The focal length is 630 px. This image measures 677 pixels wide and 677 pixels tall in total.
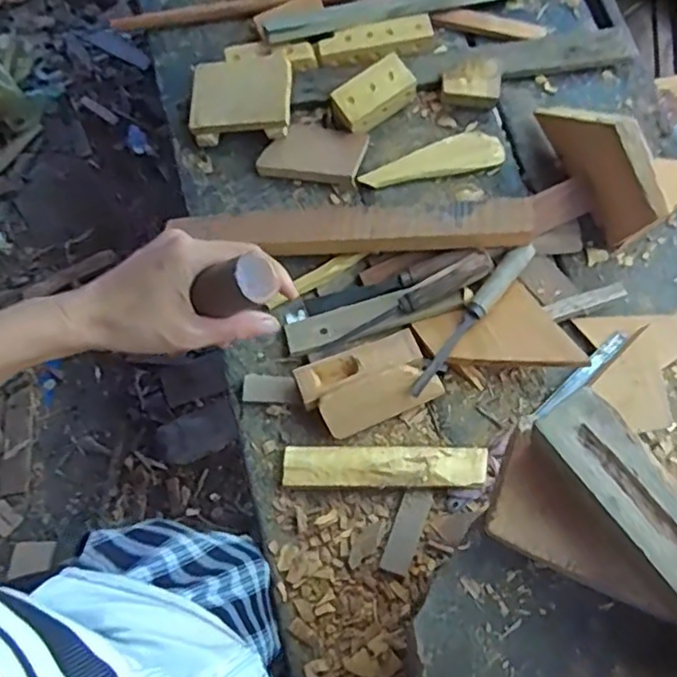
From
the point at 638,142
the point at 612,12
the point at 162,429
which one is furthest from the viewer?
the point at 162,429

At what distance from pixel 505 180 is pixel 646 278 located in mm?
231

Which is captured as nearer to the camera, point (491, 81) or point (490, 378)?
point (490, 378)

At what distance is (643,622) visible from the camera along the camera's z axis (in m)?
0.471

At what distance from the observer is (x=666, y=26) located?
1.499 meters

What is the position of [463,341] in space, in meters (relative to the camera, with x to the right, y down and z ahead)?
(0.152, 0.006, 0.741)

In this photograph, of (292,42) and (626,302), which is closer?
(626,302)

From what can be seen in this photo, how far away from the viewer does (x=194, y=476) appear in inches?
53.69

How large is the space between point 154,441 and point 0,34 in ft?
3.813

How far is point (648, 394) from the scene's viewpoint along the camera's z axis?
716 mm

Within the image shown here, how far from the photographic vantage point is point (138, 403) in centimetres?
142.8

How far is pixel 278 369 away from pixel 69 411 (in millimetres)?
838

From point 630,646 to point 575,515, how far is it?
0.132 metres

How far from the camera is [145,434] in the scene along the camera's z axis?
139.7 cm

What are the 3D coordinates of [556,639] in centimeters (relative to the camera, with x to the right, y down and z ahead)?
(18.1, 25.0, 48.1)

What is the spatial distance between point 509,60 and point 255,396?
1.917 ft

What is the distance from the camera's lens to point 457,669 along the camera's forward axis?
485 millimetres

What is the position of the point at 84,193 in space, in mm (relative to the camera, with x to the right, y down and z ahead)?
(-596, -338, 1686)

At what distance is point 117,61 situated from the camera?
1.802 meters

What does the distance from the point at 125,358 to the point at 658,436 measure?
3.764 ft

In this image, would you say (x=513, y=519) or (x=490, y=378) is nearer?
(x=513, y=519)

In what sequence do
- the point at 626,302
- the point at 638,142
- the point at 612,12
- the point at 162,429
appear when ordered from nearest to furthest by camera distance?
the point at 638,142
the point at 626,302
the point at 612,12
the point at 162,429

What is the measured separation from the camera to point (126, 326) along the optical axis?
1.380ft
